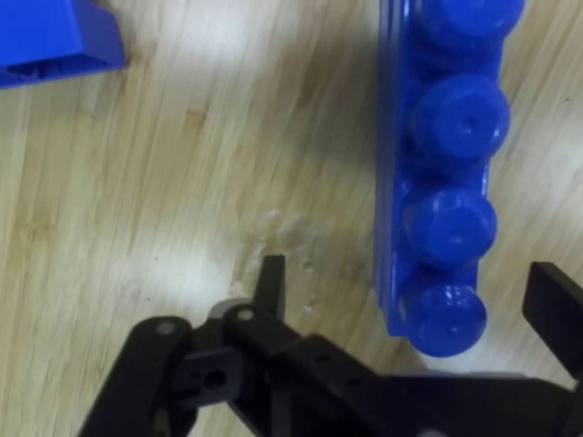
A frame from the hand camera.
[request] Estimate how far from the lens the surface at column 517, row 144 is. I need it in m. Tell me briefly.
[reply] It's 0.172 m away.
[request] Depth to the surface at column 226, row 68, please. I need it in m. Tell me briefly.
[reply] About 0.169 m.
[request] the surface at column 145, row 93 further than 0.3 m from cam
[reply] nope
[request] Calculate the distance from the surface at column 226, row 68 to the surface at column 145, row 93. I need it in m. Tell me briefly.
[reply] Estimated: 0.032 m.
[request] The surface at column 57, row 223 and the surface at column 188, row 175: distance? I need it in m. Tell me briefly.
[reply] Approximately 0.059 m.
